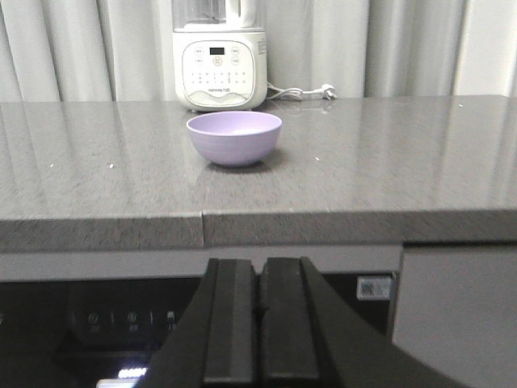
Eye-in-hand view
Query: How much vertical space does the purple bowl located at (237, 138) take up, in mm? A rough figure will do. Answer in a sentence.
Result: The purple bowl located at (237, 138) rises 59 mm from the counter.
